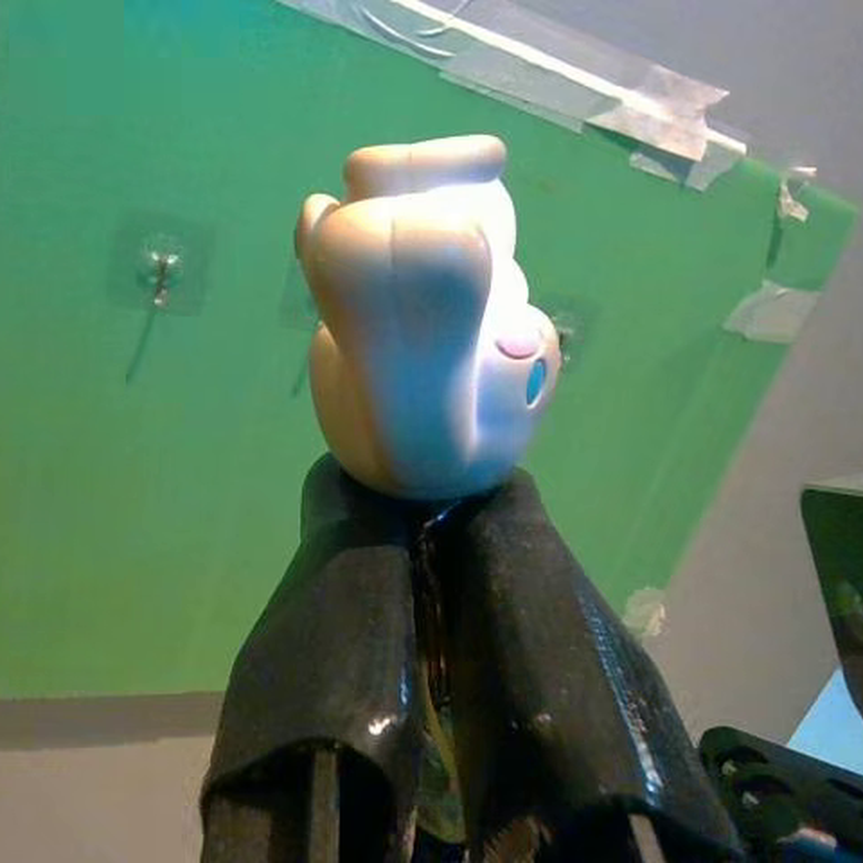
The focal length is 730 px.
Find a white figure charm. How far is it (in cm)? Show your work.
Pixel: (435, 360)
Edge pixels: (409, 146), (450, 496)
Apparent size = sqrt((450 - 409)^2 + (496 - 146)^2) = 352 px
Physical size ≈ 3.6 cm
Distance = focal length * physical size / apparent size = 730 * 3.6 / 352 = 7.5 cm
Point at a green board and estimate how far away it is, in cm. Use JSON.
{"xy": [132, 444], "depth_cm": 41.3}
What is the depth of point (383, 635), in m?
0.062
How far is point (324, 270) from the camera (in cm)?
6.9
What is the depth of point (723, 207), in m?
0.488
